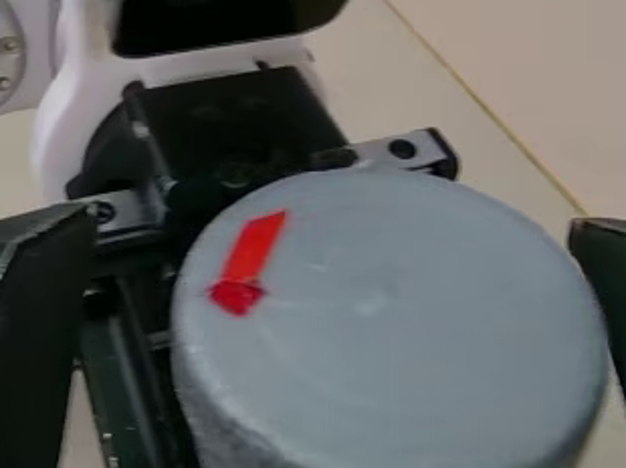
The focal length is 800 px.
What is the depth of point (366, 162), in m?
0.146
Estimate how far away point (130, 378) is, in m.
0.129
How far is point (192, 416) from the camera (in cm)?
8.4
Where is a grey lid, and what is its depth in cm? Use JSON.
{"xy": [386, 343], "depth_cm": 8.4}
